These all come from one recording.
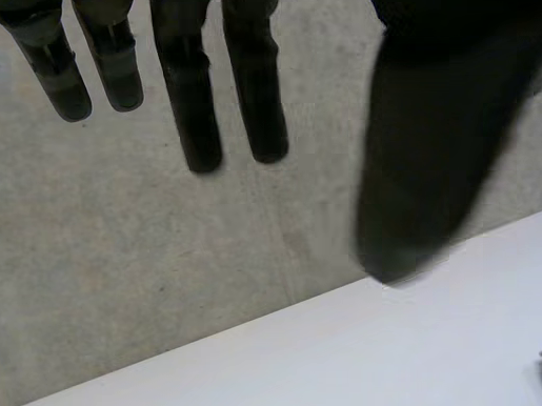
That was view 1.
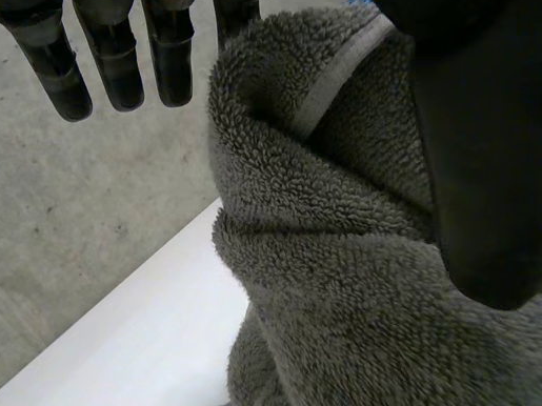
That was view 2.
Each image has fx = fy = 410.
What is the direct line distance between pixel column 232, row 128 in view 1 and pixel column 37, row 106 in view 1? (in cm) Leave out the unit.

29.2

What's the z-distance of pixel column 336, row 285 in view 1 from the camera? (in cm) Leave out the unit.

74.0

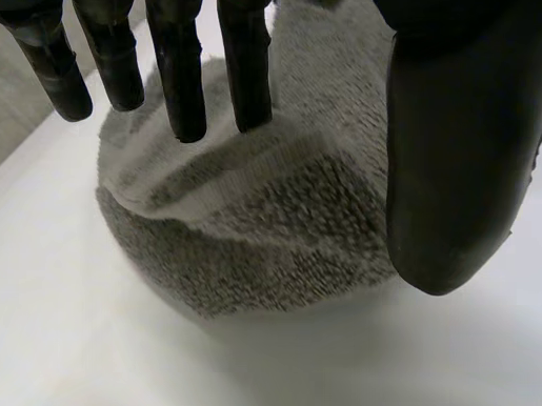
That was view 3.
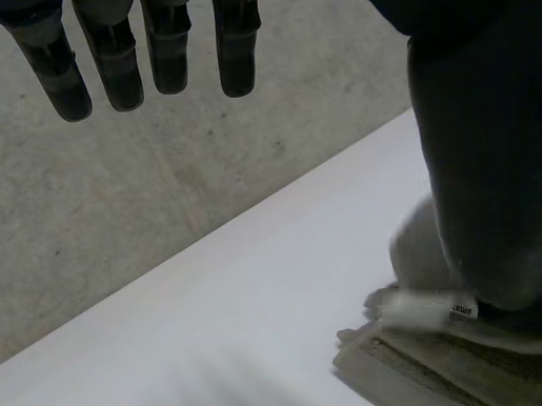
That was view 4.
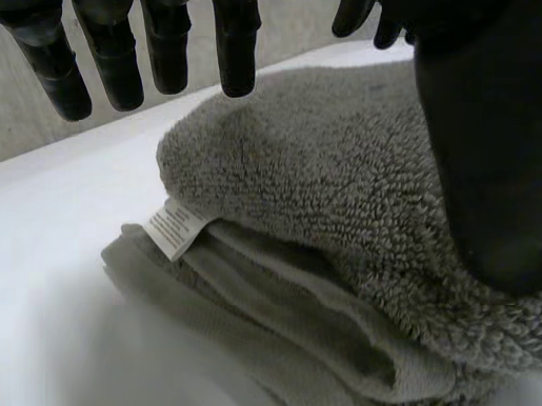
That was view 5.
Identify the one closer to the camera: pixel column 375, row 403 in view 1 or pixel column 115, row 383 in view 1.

pixel column 375, row 403 in view 1

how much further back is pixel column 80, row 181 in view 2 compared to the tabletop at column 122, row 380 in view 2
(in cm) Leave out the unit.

26.3

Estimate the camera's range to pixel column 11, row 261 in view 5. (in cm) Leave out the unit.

30.3

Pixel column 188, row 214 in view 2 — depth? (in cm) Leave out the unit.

81.8

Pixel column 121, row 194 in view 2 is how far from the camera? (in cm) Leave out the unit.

72.6

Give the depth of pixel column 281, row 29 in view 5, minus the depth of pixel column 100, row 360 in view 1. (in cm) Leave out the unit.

24.4

